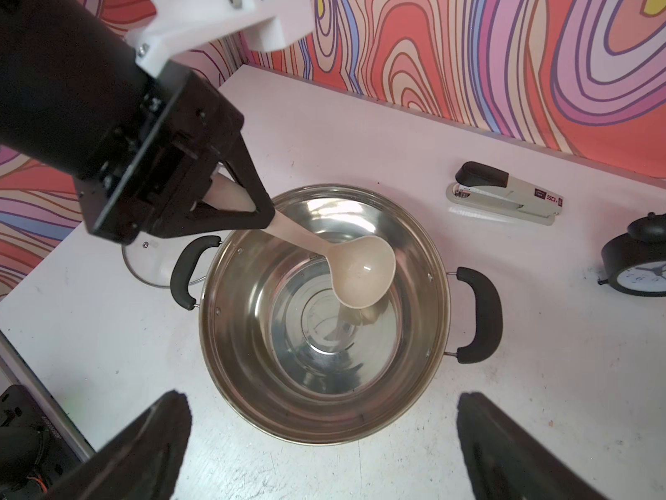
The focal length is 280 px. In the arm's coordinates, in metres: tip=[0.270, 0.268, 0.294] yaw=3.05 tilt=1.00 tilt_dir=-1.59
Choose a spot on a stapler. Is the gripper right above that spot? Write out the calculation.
Stapler: at (504, 195)
Where the gripper would land: (351, 419)
Offset right in the picture ≈ 0.230 m
Offset up in the picture ≈ 0.271 m
Picture right, in the arm's axes = (cos(yaw), sin(yaw)) = (cos(3.05), sin(3.05)) = (-0.996, 0.091)
Picture up, in the arm's axes = (-sin(yaw), cos(yaw)) = (-0.091, -0.996)
Move = offset right * picture right + offset up * picture up = 0.230 * (-0.996, 0.091) + 0.271 * (-0.091, -0.996) = (-0.254, -0.249) m
Target = tip + move = (0.270, 0.268) + (-0.254, -0.249) = (0.016, 0.019) m
Length of the move = sqrt((-0.254)^2 + (-0.249)^2) = 0.356 m
Lined up (within 0.02 m)? 0.356 >= 0.02, so no
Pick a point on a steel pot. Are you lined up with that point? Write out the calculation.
Steel pot: at (322, 437)
Where the gripper would land: (351, 419)
Offset right in the picture ≈ -0.026 m
Offset up in the picture ≈ -0.012 m
Picture right, in the arm's axes = (cos(yaw), sin(yaw)) = (cos(3.05), sin(3.05)) = (-0.996, 0.091)
Picture up, in the arm's axes = (-sin(yaw), cos(yaw)) = (-0.091, -0.996)
Move = offset right * picture right + offset up * picture up = -0.026 * (-0.996, 0.091) + (-0.012) * (-0.091, -0.996) = (0.027, 0.010) m
Target = tip + move = (0.270, 0.268) + (0.027, 0.010) = (0.297, 0.278) m
Length of the move = sqrt(0.027^2 + 0.010^2) = 0.029 m
Lined up (within 0.02 m)? 0.029 >= 0.02, so no
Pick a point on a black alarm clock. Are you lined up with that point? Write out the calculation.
Black alarm clock: at (660, 268)
Where the gripper would land: (351, 419)
Offset right in the picture ≈ 0.351 m
Offset up in the picture ≈ 0.143 m
Picture right, in the arm's axes = (cos(yaw), sin(yaw)) = (cos(3.05), sin(3.05)) = (-0.996, 0.091)
Picture up, in the arm's axes = (-sin(yaw), cos(yaw)) = (-0.091, -0.996)
Move = offset right * picture right + offset up * picture up = 0.351 * (-0.996, 0.091) + 0.143 * (-0.091, -0.996) = (-0.363, -0.110) m
Target = tip + move = (0.270, 0.268) + (-0.363, -0.110) = (-0.093, 0.158) m
Length of the move = sqrt((-0.363)^2 + (-0.110)^2) = 0.379 m
Lined up (within 0.02 m)? 0.379 >= 0.02, so no
